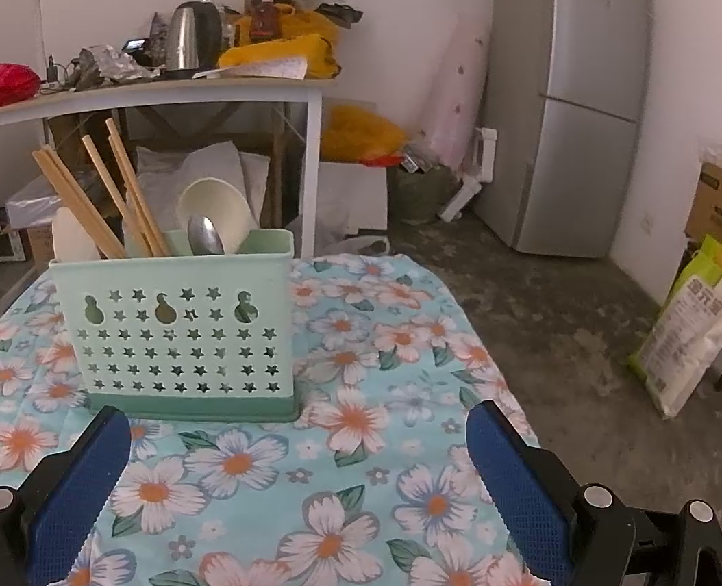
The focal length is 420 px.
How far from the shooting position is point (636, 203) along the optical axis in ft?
5.833

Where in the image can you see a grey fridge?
(570, 85)

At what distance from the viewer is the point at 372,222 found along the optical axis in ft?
5.815

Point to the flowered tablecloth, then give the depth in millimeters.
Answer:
(344, 537), 238 millimeters

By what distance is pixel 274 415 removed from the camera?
0.320m

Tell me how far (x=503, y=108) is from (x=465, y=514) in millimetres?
1981

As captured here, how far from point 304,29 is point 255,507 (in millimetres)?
1699

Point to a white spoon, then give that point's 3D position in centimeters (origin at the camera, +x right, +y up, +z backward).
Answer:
(74, 239), at (-20.6, 4.0, -25.3)

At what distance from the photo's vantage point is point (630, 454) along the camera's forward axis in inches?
35.86

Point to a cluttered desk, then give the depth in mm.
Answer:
[125,102], 779 mm

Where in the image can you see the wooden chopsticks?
[115, 201]

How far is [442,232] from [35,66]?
2.431 metres

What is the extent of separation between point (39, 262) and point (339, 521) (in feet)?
4.418

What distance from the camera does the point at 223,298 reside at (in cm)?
27.3

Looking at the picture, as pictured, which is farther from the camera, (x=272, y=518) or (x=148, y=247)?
(x=148, y=247)

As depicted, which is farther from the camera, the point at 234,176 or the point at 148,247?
the point at 234,176

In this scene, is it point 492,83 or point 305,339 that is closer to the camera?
point 305,339

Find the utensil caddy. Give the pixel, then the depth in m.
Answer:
(177, 338), 0.281 m

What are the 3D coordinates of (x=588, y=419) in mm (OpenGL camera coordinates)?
(654, -347, -1028)

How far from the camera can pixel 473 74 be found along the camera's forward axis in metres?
1.886

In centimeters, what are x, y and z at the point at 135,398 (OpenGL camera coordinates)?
(-18.0, -8.7, -29.9)

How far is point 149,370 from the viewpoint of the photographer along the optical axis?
11.43 inches

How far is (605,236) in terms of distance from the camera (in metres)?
1.892
